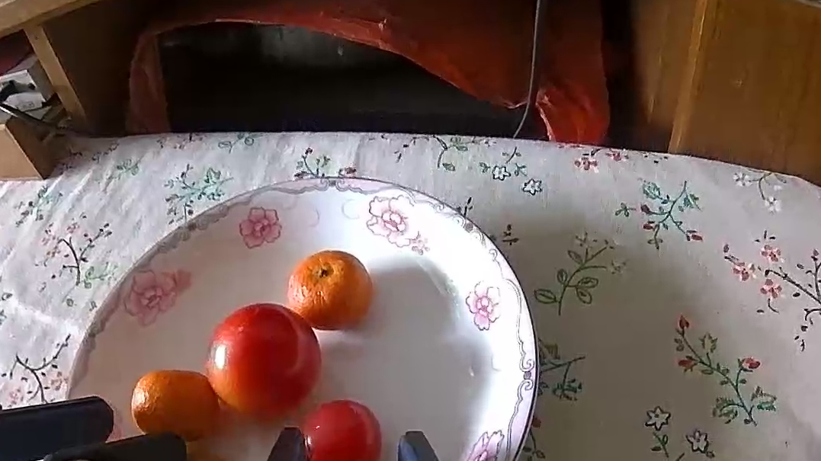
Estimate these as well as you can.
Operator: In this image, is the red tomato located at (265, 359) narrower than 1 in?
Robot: no
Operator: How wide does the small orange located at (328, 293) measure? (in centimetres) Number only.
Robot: 3.3
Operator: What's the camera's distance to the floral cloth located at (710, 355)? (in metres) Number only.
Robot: 0.190
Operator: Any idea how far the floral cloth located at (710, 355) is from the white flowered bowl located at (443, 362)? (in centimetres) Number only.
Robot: 10.8
